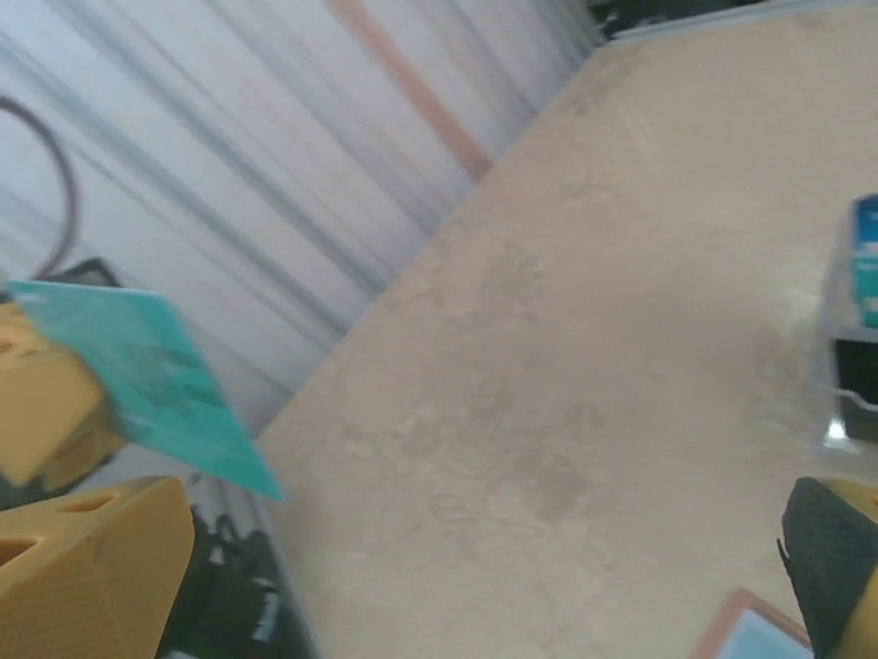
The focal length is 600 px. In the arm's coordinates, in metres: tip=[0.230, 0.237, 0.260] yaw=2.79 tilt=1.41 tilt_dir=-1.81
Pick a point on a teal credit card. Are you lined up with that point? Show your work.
Teal credit card: at (130, 334)
Spot straight below the gripper: below the image
Gap right in the image ≈ -0.066 m
Gap up in the image ≈ 0.043 m
Image right, in the arm's axes = (cos(yaw), sin(yaw)) = (cos(2.79), sin(2.79)) = (-0.939, 0.344)
Image up, in the arm's axes = (-sin(yaw), cos(yaw)) = (-0.344, -0.939)
Move = gap right × image right + gap up × image up = -0.066 × (-0.939, 0.344) + 0.043 × (-0.344, -0.939) = (0.047, -0.063) m
Goal = tip + move = (0.230, 0.237) + (0.047, -0.063) = (0.277, 0.174) m
Distance to move = √(0.047² + (-0.063)²) = 0.079 m
Lined up (within 0.02 m)? 0.079 ≥ 0.02, so no
